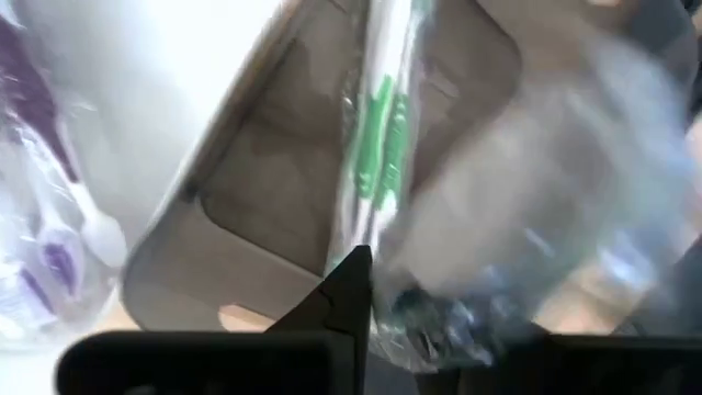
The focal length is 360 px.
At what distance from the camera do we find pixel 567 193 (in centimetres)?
24.2

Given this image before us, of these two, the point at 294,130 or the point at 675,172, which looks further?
the point at 675,172

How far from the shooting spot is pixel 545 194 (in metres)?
0.238

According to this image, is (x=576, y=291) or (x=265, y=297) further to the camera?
(x=576, y=291)

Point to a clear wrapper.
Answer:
(372, 155)

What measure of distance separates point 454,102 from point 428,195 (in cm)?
5.6

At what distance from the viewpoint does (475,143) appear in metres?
0.212

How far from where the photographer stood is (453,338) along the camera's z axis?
0.063 metres

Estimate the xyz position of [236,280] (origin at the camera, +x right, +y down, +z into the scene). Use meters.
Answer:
(-0.068, 0.048, 0.212)

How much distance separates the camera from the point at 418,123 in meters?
0.197

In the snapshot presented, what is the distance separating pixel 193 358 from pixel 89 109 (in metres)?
0.171

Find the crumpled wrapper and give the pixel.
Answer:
[439, 318]

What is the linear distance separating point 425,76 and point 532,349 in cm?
17.2

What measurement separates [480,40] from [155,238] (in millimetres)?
205

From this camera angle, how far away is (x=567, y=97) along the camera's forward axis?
215 millimetres

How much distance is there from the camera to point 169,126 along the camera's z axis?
17.2cm

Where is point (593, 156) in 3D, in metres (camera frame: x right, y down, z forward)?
(0.162, -0.029, 0.236)

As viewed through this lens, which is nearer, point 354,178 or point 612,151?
point 354,178

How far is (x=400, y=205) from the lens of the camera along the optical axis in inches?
8.01
